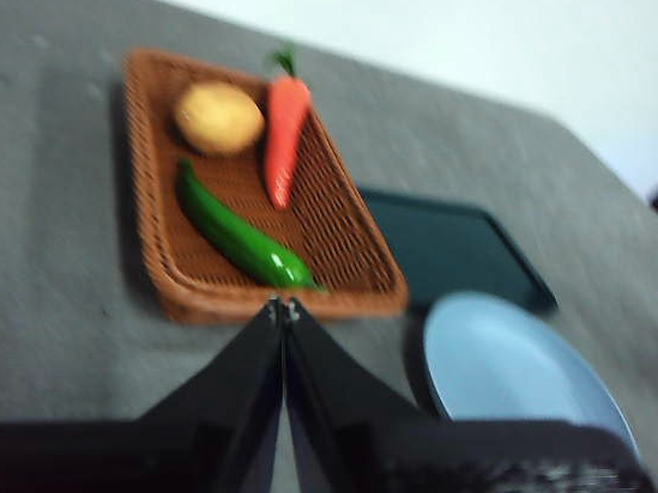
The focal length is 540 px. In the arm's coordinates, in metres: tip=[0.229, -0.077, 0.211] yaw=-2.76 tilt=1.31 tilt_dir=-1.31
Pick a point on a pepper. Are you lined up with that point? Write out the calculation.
Pepper: at (239, 236)
Where the gripper would land if it went straight down: below the image
Offset right in the image ≈ 0.033 m
Offset up in the image ≈ 0.213 m
Image right, in the arm's axes = (cos(yaw), sin(yaw)) = (cos(-2.76), sin(-2.76)) = (-0.928, -0.372)
Image up, in the arm's axes = (-sin(yaw), cos(yaw)) = (0.372, -0.928)
Move = offset right · image right + offset up · image up = 0.033 · (-0.928, -0.372) + 0.213 · (0.372, -0.928) = (0.049, -0.210) m
New position = tip + move = (0.229, -0.077) + (0.049, -0.210) = (0.278, -0.287) m
Distance to move = √(0.049² + (-0.210)²) = 0.216 m
Lined up (within 0.02 m)? 0.216 ≥ 0.02, so no
